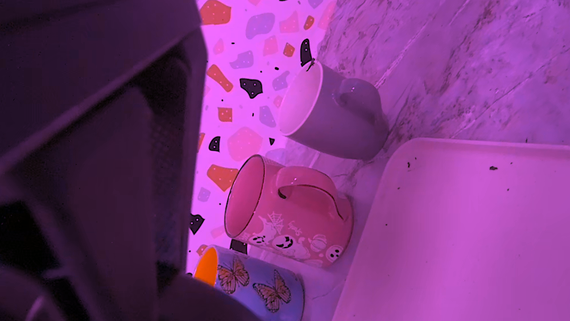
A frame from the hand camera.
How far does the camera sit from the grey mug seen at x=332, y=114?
0.373 m
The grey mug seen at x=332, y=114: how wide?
0.115 m
